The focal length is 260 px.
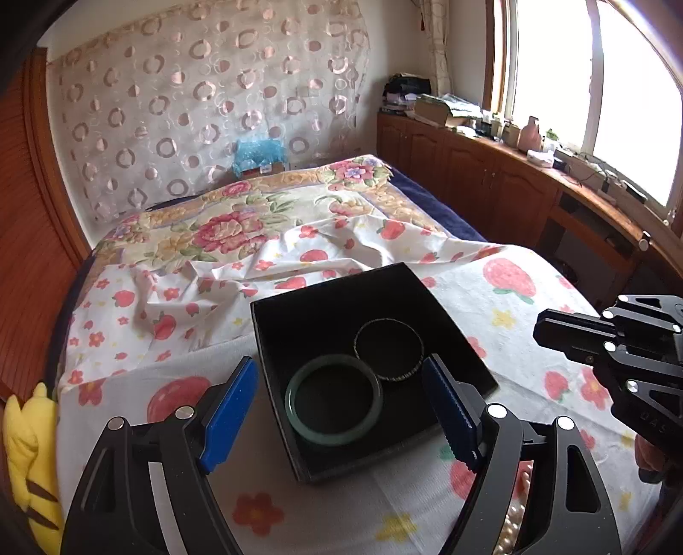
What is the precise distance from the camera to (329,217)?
35.91 inches

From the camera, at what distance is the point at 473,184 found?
1279 millimetres

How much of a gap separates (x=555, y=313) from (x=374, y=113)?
7.205ft

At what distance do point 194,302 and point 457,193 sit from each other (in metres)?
1.50

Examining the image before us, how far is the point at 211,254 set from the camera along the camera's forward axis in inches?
30.38

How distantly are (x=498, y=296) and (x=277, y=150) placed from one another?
1796 millimetres

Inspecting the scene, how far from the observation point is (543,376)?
0.616 ft

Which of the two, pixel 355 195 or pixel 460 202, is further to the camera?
pixel 460 202

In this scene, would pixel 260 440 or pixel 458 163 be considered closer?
pixel 260 440

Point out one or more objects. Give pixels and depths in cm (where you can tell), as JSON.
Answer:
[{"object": "pale green jade bangle", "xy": [331, 438]}, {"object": "pearl string", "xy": [512, 525]}, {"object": "yellow plush toy", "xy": [30, 448]}, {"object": "thin dark bangle", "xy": [406, 375]}, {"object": "black open box", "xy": [273, 341], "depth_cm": 19.5}]

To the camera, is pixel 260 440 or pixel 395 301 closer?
pixel 260 440

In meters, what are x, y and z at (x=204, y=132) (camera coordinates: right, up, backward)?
(-0.926, 1.067, -1.366)

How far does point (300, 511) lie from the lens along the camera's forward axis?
0.13 meters

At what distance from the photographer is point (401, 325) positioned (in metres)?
0.22

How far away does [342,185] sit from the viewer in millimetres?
1111

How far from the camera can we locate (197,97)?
1.17 metres

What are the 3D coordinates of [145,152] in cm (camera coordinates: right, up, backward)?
(-132.5, 93.5, -122.2)

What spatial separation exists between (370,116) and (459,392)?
2.22 meters
